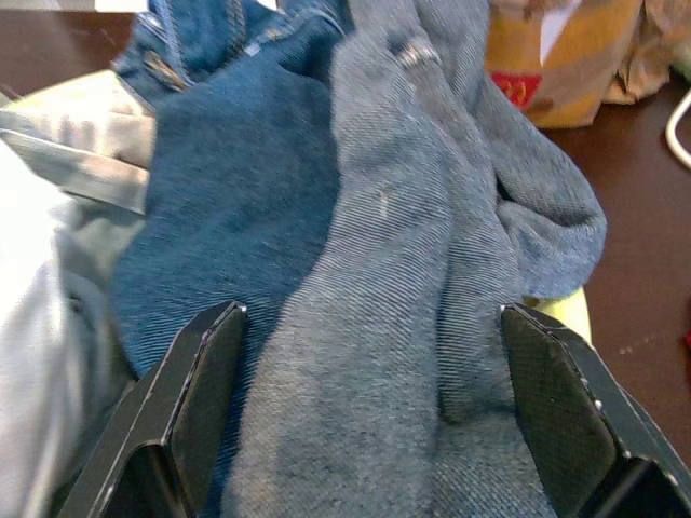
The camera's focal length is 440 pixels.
the point at (332, 309) distance to camera: 3.9 inches.
the point at (431, 275) distance to camera: 4.2 inches.
the point at (160, 80) distance to camera: 7.7 inches.
the point at (339, 307) distance to camera: 3.9 inches.
